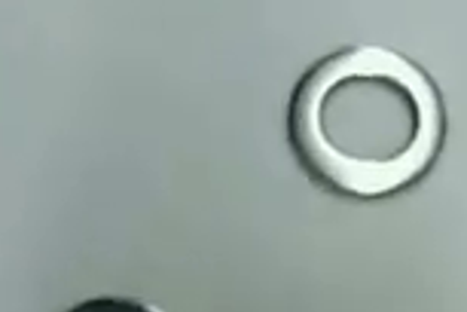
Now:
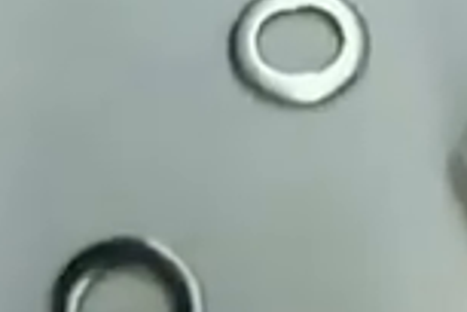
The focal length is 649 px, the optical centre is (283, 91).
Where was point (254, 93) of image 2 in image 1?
[306, 169]
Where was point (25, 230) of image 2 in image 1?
[29, 263]
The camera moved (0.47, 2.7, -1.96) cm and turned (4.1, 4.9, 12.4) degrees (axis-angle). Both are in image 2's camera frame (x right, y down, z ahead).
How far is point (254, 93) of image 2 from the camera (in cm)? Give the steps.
Same point in image 1: (306, 169)
Lens distortion: small
Without the rotation = (306, 169) rotated by (-4.1, -4.9, -12.4) degrees = (272, 215)
Shift in y = 215 - 93 = 122 px
Pixels from centre = 215 - 91 = 124 px
Depth = (focal length * move down - pixels from centre * move ahead) / shift = (649 * 2.7 - 124 * (-1.96)) / 122 = (1752.3 - (-243.04)) / 122 = 1995.34 / 122 = 16.4 cm
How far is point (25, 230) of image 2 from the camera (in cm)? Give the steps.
Same point in image 1: (29, 263)
Lens distortion: too large to triangulate
Depth ≈ 14.7 cm
